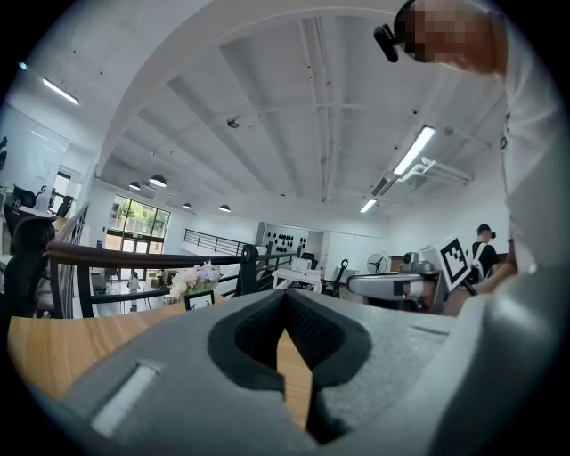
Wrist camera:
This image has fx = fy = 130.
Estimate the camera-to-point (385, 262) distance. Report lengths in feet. 14.9
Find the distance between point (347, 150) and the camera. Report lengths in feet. 8.8
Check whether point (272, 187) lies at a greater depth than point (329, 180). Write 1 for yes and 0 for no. 1
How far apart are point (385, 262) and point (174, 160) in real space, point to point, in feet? 28.6
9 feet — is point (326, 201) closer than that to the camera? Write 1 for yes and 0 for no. 0
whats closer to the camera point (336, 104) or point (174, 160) point (336, 104)
